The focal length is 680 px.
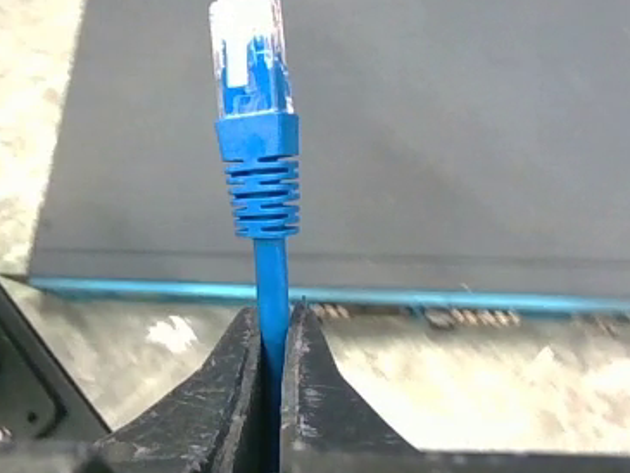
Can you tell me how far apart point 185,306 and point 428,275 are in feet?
0.48

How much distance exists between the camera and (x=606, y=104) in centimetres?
32.6

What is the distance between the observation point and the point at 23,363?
0.39m

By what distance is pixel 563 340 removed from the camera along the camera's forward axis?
0.34m

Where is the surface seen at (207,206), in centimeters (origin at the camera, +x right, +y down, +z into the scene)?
(-5.6, -1.6, 35.8)

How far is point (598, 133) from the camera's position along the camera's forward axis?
323mm

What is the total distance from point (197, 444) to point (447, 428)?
28.3cm

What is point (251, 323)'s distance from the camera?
0.431ft

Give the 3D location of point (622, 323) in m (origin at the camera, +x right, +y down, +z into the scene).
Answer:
(0.147, 0.042, 0.327)

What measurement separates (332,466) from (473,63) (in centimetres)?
34.0

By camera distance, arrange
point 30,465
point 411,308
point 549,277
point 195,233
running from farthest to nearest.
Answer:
point 195,233 → point 411,308 → point 549,277 → point 30,465

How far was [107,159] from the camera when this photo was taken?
14.96 inches

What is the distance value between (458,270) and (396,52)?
0.402 ft

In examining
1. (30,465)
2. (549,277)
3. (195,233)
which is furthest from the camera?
(195,233)

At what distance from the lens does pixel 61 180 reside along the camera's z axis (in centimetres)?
38.3

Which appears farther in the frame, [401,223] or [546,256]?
[401,223]

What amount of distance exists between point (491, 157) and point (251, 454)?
0.873 ft

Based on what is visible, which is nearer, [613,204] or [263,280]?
[263,280]

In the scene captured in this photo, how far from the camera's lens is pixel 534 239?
1.033 ft

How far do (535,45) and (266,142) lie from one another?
0.874 ft

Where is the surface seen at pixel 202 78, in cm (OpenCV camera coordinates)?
(-6.3, -8.9, 38.3)

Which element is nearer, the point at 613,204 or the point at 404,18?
the point at 613,204

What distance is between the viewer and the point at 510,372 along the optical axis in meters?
0.34
